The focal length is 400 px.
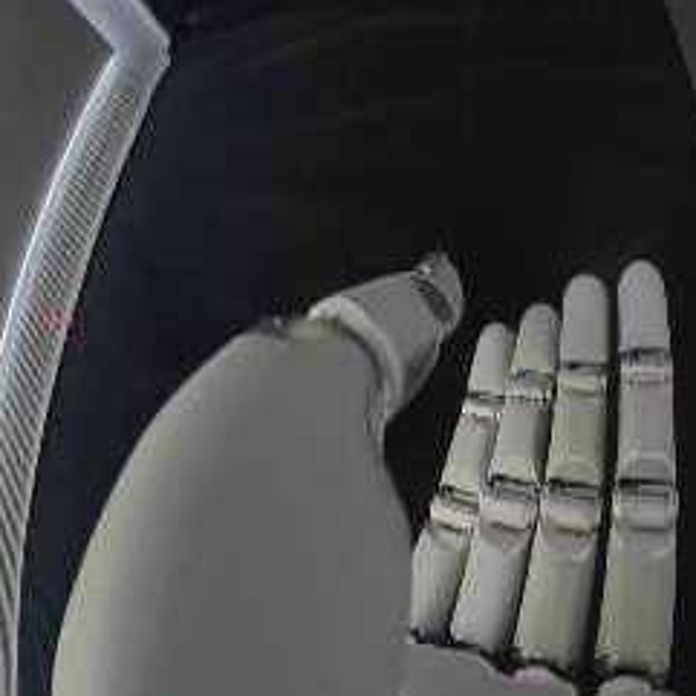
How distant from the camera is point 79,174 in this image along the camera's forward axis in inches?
45.53

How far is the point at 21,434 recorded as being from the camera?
0.939 meters

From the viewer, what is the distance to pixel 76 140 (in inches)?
45.39

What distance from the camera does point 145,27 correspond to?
1346 mm

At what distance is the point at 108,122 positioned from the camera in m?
1.238

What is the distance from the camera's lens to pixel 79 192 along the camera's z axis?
3.781 ft

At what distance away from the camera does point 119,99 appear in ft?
4.168
